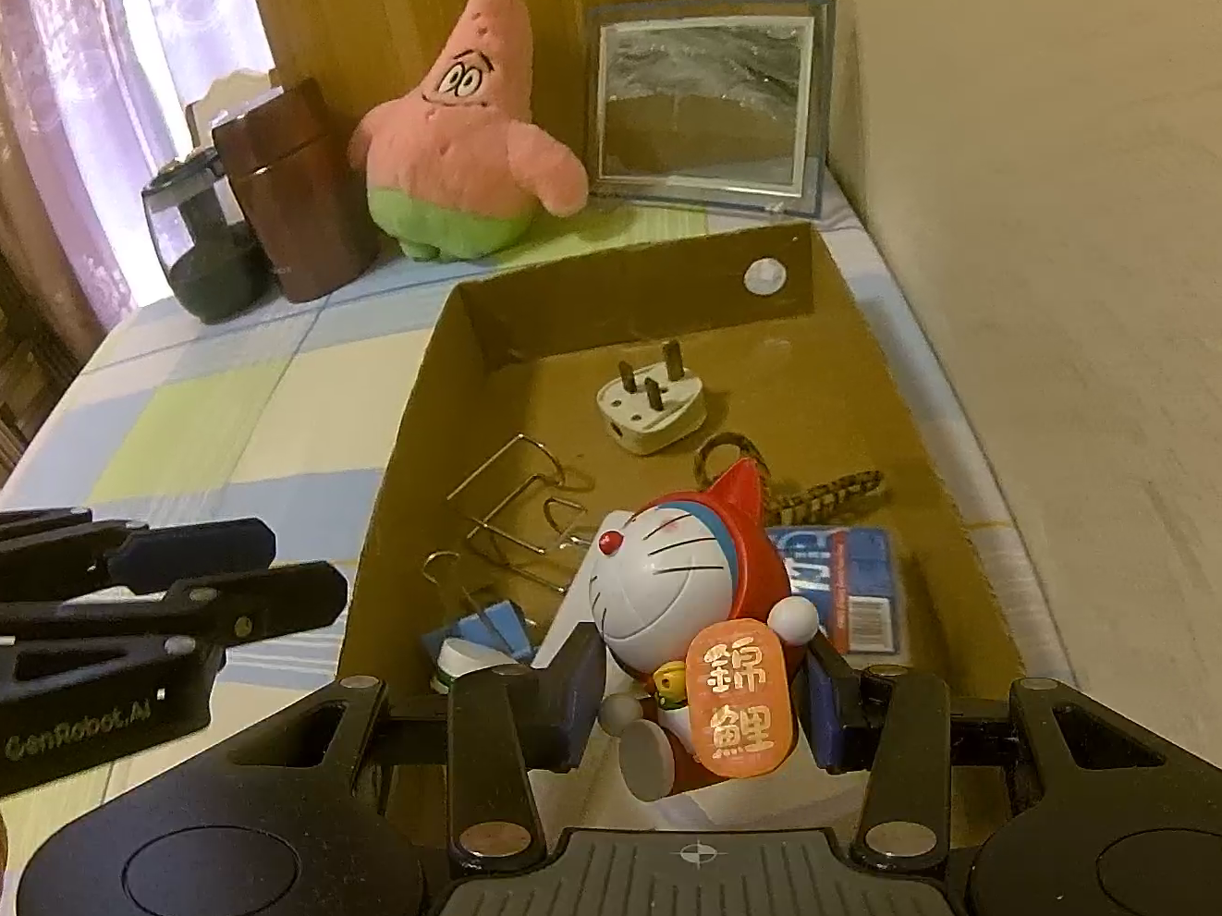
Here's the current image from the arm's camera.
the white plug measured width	0.05 metres
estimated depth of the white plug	0.34 metres
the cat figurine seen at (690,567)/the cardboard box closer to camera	the cat figurine
